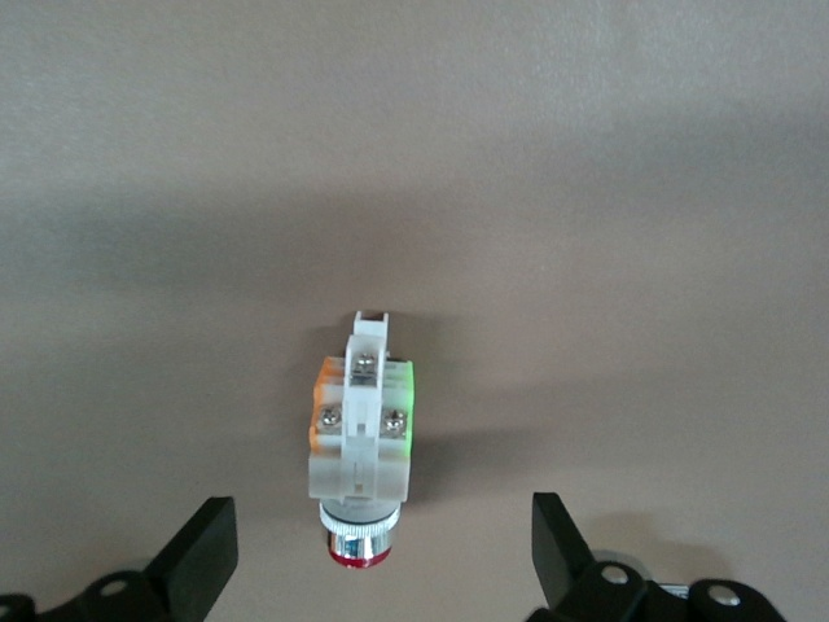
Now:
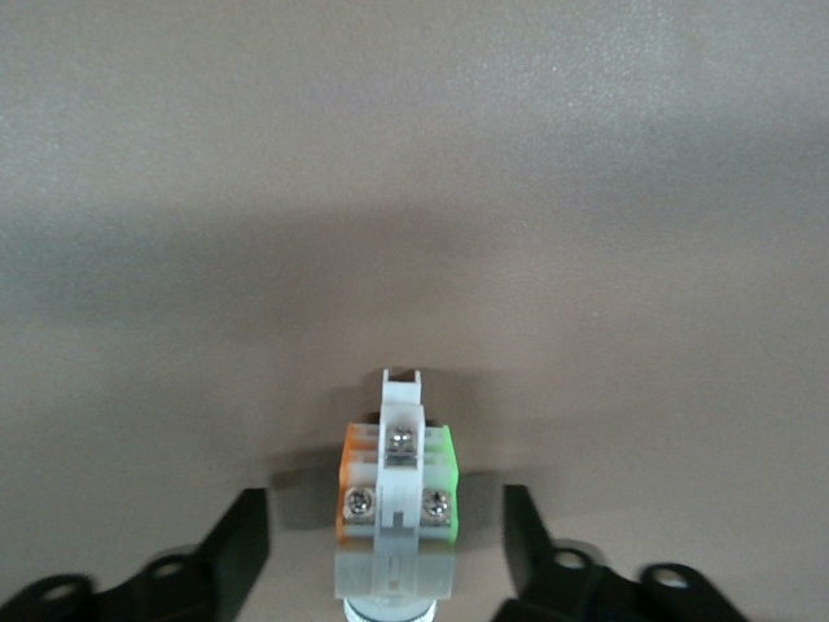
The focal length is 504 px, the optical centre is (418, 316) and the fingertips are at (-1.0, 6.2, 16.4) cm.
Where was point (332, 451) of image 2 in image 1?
[311, 382]
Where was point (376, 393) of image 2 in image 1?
[350, 331]
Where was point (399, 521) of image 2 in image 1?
[362, 431]
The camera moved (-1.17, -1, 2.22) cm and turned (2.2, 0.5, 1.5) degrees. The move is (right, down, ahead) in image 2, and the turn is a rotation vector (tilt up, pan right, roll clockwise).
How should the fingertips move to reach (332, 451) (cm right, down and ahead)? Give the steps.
Same point in image 1: (311, 382)
Lens distortion: small
With the camera's turn undone = (311, 382) rotated by (-2.2, -0.5, -1.5) degrees = (308, 405)
Disparity in y = 405 - 451 = -46 px
Pixels from centre = 405 - 316 = 89 px
Depth = (focal length * move down - pixels from centre * move ahead) / disparity = (504 * (-1) - 89 * 2.22) / (-46) = (-504 - 197.58) / (-46) = -701.58 / (-46) = 15.3 cm
Right of the camera = (x - centre x) * depth / focal length = (332 - 418) * 15.3 / 504 = -2.6 cm
Down from the camera = (y - centre y) * depth / focal length = (451 - 316) * 15.3 / 504 = 4.1 cm
From the fingertips = (right, down, depth) - fingertips = (-2.6, 4.1, 15.3) - (-1.0, 6.2, 16.4) = (-1.6, -2.1, -1.1) cm
If I closed now, would that point be between the fingertips? no
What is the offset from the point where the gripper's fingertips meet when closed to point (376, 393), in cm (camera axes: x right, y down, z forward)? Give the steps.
Same point in image 1: (350, 331)
Lens distortion: small
With the camera's turn undone = (350, 331) rotated by (-2.2, -0.5, -1.5) degrees = (346, 352)
Disparity in y = 352 - 393 = -41 px
Pixels from centre = 352 - 316 = 36 px
Depth = (focal length * move down - pixels from centre * move ahead) / disparity = (504 * (-1) - 36 * 2.22) / (-41) = (-504 - 79.92) / (-41) = -583.92 / (-41) = 14.2 cm
Right of the camera = (x - centre x) * depth / focal length = (376 - 418) * 14.2 / 504 = -1.2 cm
Down from the camera = (y - centre y) * depth / focal length = (393 - 316) * 14.2 / 504 = 2.2 cm
From the fingertips = (right, down, depth) - fingertips = (-1.2, 2.2, 14.2) - (-1.0, 6.2, 16.4) = (-0.2, -4.0, -2.2) cm
If I closed now, would that point be between the fingertips? no
